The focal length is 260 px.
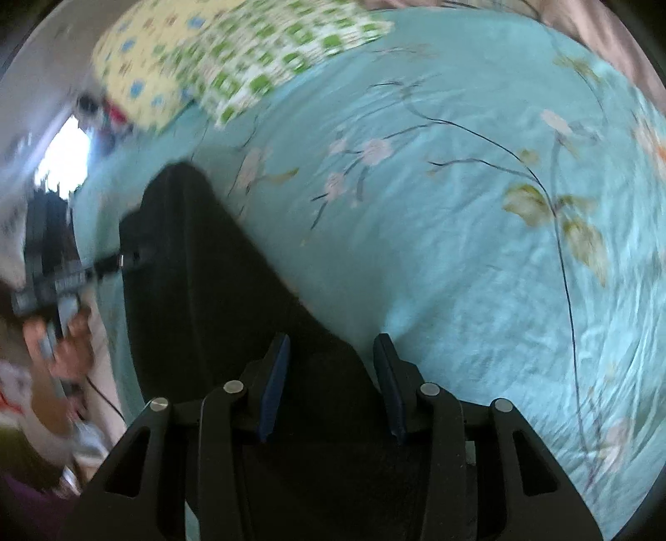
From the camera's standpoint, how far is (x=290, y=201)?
0.603 feet

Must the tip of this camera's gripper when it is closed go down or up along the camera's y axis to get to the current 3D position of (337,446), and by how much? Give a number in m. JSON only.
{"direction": "down", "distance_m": 0.041}

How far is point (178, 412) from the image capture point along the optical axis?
6.8 centimetres

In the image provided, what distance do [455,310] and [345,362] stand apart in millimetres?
59

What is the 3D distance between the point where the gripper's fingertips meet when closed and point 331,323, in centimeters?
1.3

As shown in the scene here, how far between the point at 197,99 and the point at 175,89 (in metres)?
0.08

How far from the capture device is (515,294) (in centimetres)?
10.3

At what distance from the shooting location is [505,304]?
0.10 meters

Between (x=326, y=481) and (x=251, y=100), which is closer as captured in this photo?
(x=326, y=481)

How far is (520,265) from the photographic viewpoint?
107 mm

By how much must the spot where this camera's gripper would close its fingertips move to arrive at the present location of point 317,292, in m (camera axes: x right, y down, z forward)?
(-0.008, -0.027, 0.018)

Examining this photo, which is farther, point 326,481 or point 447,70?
point 447,70

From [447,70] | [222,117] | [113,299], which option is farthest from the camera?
[222,117]

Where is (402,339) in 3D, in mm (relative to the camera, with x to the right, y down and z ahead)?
(35, 31, 119)

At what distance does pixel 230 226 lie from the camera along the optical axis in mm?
173

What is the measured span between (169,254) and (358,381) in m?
0.17

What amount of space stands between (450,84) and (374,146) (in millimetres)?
117

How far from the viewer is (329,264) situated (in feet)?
0.50

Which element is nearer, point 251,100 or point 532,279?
point 532,279

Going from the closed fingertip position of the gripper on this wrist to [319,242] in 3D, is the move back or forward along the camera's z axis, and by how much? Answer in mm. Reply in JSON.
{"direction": "forward", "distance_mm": 30}

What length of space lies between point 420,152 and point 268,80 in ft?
0.98

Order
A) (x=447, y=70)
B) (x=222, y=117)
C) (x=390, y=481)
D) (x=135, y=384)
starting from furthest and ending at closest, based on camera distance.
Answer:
(x=222, y=117), (x=447, y=70), (x=135, y=384), (x=390, y=481)

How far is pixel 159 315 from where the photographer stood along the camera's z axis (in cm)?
15.7

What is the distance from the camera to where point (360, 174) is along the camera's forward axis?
0.17 metres

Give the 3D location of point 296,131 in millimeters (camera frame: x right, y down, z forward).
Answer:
(-33, -141, 221)

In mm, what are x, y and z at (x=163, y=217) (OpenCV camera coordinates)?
(-152, -52, 194)

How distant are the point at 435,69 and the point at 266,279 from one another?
27.3 cm
